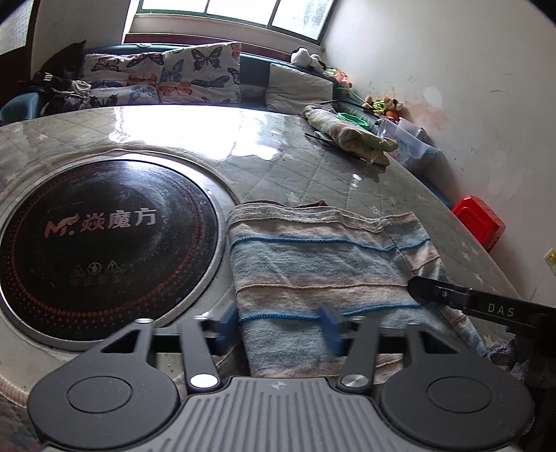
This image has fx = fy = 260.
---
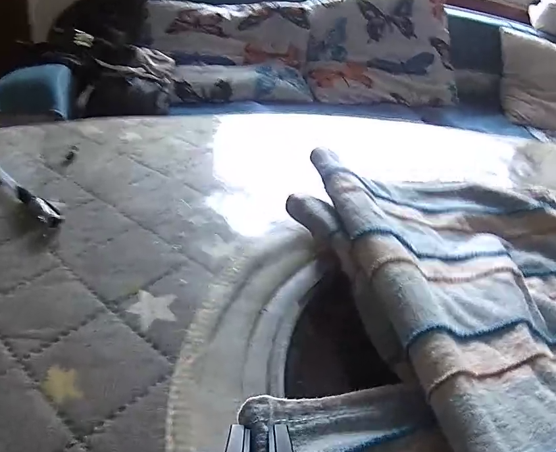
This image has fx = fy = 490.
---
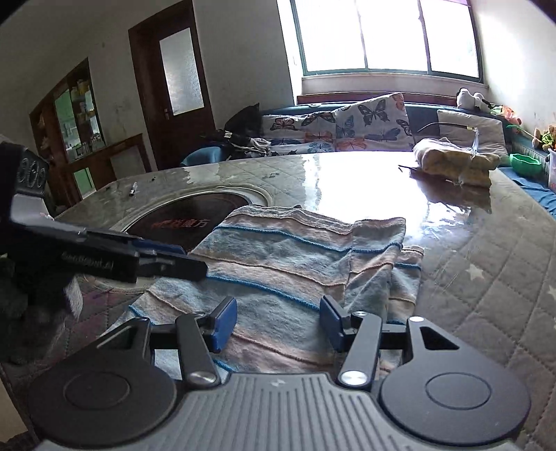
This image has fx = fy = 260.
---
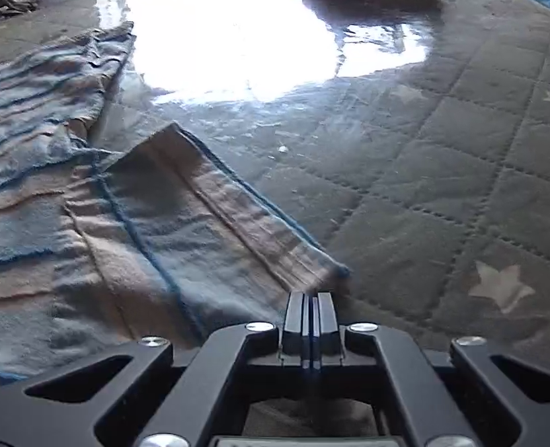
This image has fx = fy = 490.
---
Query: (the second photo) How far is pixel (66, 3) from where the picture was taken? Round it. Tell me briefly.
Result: It's roughly 176 cm from the lens.
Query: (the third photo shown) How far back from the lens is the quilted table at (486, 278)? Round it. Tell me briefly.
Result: Estimated at 18 cm.
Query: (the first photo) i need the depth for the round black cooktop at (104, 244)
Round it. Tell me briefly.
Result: The camera is 18 cm from the round black cooktop at (104, 244).
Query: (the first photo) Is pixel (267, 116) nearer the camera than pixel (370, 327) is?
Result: nope
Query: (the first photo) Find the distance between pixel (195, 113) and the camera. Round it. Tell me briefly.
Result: Around 42 cm.
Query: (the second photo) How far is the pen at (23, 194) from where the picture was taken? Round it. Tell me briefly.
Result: Depth: 31 cm.
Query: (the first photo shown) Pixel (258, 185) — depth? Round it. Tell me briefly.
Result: Roughly 30 cm from the viewpoint.
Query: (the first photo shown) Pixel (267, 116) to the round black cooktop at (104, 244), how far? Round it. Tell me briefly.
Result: Around 45 cm, point to point.
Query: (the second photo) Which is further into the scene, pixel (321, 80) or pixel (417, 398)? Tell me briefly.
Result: Looks like pixel (321, 80).
